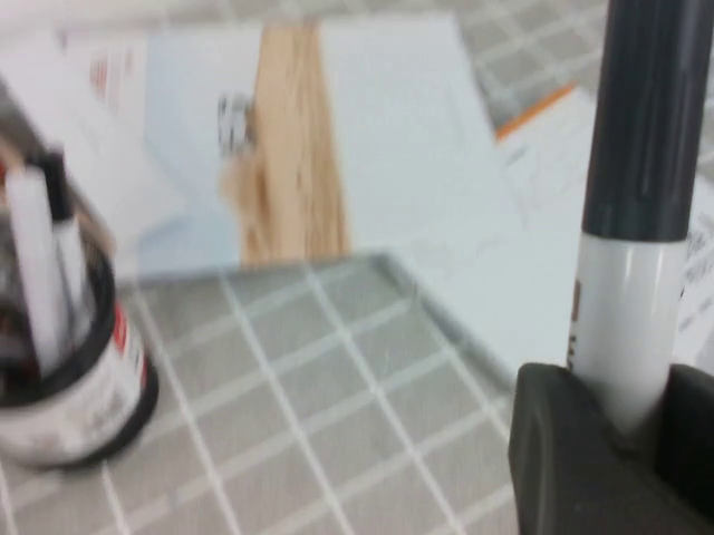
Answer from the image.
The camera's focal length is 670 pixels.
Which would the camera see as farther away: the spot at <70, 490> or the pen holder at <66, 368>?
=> The spot at <70, 490>.
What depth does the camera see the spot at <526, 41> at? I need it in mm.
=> 536mm.
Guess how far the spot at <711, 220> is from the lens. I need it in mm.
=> 430mm.
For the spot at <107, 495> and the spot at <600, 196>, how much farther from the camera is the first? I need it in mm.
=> 246mm.
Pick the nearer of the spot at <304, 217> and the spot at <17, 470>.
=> The spot at <17, 470>.
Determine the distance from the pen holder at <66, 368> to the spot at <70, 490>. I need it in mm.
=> 97mm.
